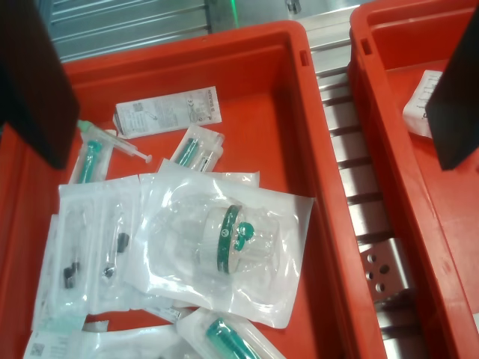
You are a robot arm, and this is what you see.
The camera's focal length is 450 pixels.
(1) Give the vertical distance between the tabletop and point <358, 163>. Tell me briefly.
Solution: Its height is 0.0 inches.
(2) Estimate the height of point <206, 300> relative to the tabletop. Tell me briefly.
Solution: It's 1.1 inches up.
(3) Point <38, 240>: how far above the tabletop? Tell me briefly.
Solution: It's 1.1 inches up.
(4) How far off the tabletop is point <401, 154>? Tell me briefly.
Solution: It's 3.1 inches up.
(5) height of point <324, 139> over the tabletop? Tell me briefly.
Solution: Its height is 3.1 inches.
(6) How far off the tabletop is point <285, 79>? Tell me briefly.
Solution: Its height is 0.6 inches.
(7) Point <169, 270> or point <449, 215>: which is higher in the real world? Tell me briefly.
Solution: Point <169, 270> is higher.
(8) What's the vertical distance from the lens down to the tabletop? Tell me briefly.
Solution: It's 15.5 inches up.
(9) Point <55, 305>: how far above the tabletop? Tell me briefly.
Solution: Its height is 1.3 inches.
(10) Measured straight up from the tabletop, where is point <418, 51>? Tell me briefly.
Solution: It's 0.7 inches up.
